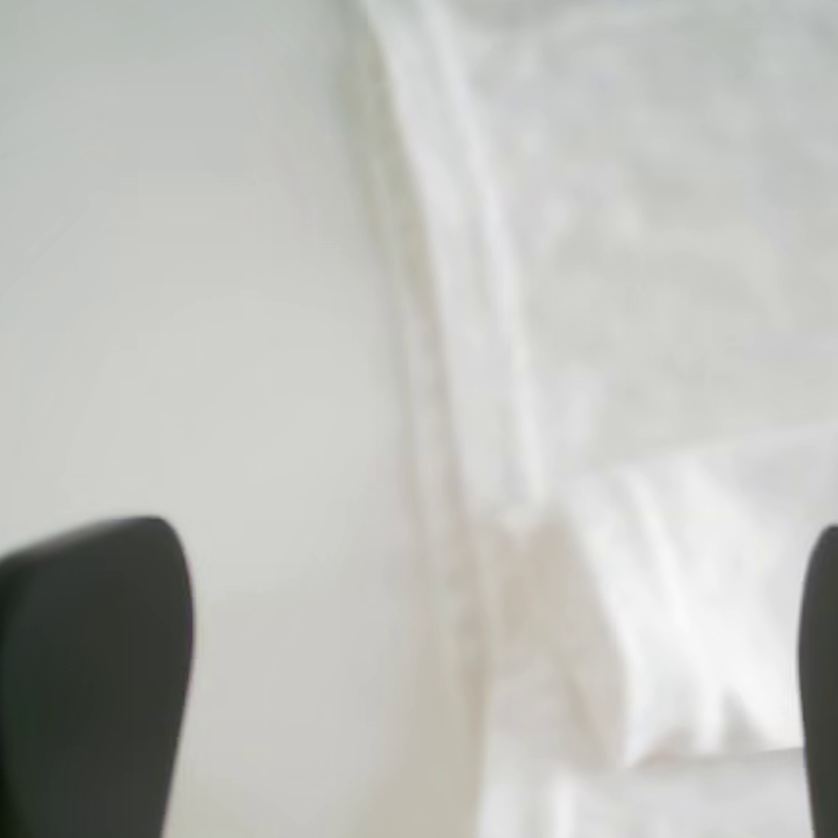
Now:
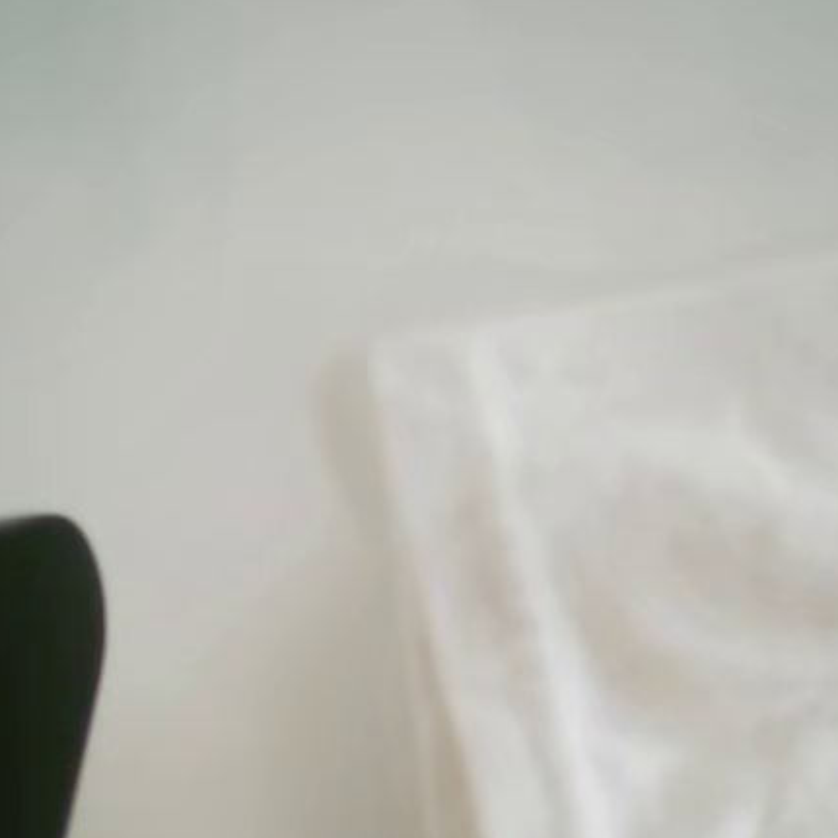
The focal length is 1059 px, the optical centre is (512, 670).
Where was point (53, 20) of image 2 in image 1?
[250, 216]
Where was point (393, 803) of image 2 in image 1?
[487, 634]
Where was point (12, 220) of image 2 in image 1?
[229, 330]
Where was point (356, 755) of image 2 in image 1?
[461, 608]
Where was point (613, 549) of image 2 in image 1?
[617, 455]
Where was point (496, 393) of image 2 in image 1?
[535, 377]
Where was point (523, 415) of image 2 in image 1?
[553, 386]
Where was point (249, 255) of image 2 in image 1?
[375, 325]
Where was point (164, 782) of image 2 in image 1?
[337, 645]
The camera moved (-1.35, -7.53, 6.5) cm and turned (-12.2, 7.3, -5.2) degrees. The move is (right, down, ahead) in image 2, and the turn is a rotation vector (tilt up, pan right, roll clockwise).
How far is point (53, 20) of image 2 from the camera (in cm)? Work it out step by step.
Same point in image 1: (250, 216)
Lens distortion: small
With the camera's turn undone = (250, 216) rotated by (12.2, -7.3, 5.2) degrees = (117, -145)
Disparity in y = -145 − 20 = -165 px
Pixels from centre = -145 − 670 = -815 px
Depth = (focal length × move down − pixels from centre × move ahead) / disparity = (1059 × (-7.53) − (-815) × 6.5) / (-165) = (-7974.27 − (-5297.5)) / (-165) = -2676.77 / (-165) = 16.2 cm
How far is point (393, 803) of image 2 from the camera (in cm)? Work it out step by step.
Same point in image 1: (487, 634)
Lens distortion: small
With the camera's turn undone = (487, 634) rotated by (12.2, -7.3, 5.2) degrees = (362, 393)
Disparity in y = 393 − 803 = -410 px
Pixels from centre = 393 − 670 = -277 px
Depth = (focal length × move down − pixels from centre × move ahead) / disparity = (1059 × (-7.53) − (-277) × 6.5) / (-410) = (-7974.27 − (-1800.5)) / (-410) = -6173.77 / (-410) = 15.1 cm
